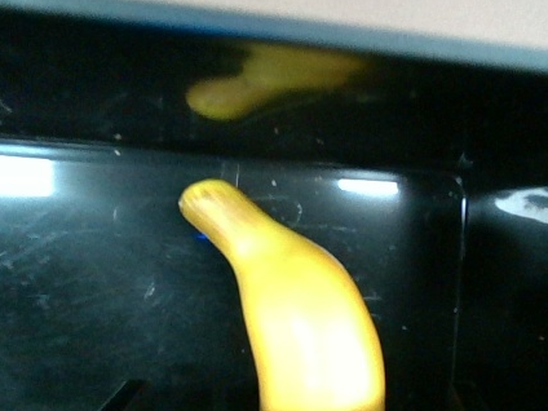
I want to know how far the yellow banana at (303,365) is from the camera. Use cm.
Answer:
From where the picture was taken, the yellow banana at (303,365) is about 13 centimetres away.
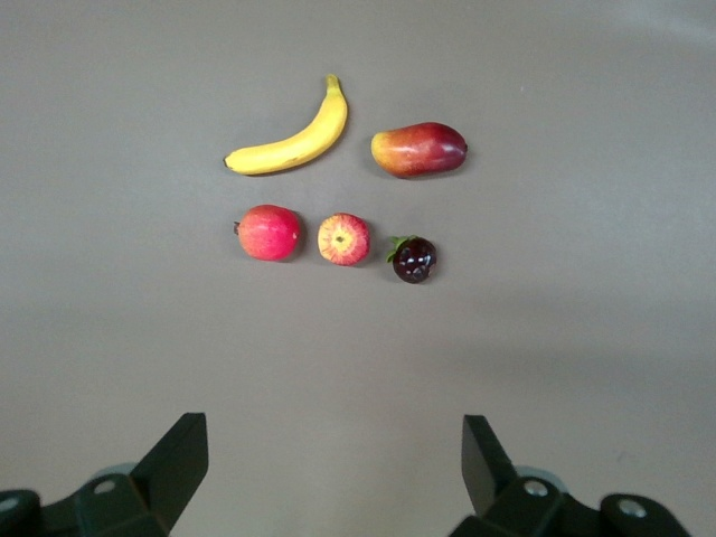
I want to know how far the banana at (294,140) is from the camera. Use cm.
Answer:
From where the picture was taken, the banana at (294,140) is about 58 centimetres away.
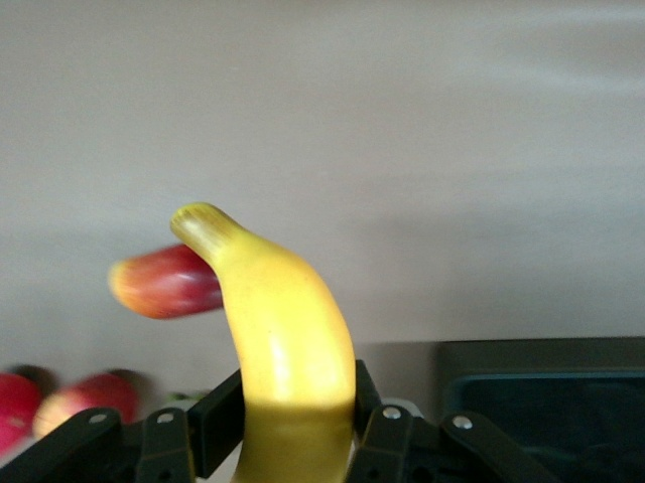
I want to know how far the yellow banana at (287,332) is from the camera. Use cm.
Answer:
From where the picture was taken, the yellow banana at (287,332) is about 12 centimetres away.
